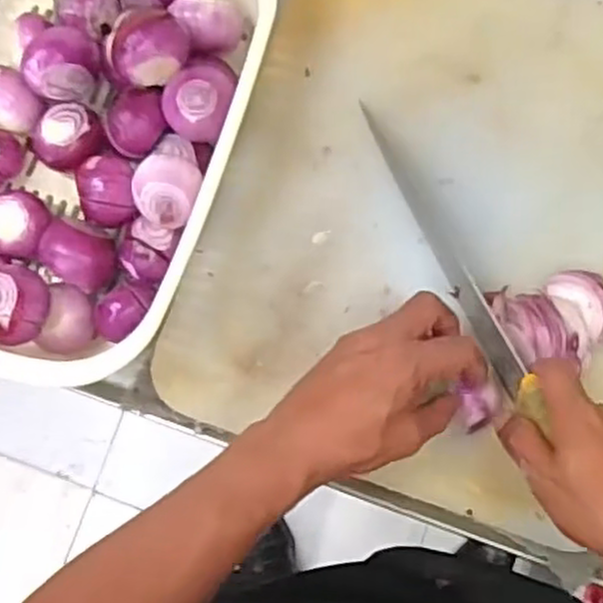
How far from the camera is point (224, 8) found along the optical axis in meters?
0.555

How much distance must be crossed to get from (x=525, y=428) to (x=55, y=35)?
411 mm

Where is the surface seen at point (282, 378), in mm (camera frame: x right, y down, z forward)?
(-14, 56, 534)

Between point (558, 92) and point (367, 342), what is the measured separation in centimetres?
25.7

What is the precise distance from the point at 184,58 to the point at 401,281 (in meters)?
0.219

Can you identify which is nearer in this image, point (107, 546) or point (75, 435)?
point (107, 546)

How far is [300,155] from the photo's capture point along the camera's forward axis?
0.565m

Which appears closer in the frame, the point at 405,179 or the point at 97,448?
the point at 405,179

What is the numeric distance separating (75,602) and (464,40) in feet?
1.498

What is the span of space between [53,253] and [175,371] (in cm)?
11.9

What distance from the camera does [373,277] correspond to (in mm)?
551

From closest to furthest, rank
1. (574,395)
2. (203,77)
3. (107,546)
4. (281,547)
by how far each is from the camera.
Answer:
(107,546) → (574,395) → (203,77) → (281,547)

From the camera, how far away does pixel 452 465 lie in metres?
0.557

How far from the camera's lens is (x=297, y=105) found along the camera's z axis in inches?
22.49

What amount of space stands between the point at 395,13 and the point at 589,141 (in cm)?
17.1

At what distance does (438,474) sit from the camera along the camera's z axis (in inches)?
21.91

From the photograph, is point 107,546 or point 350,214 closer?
point 107,546

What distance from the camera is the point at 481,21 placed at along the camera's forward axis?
56.4 centimetres

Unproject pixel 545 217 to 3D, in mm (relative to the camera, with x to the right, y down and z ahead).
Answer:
(178, -61, 550)

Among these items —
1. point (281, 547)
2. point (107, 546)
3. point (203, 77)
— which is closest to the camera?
point (107, 546)

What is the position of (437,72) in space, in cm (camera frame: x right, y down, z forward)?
(10.1, -16.8, 56.7)

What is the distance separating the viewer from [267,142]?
1.857ft

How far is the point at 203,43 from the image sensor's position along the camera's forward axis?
0.563 m
